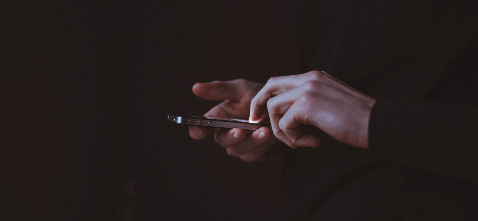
### At what distance from the camera does the smartphone near 214,122 appear, in centimetres? Just the number.
32.4

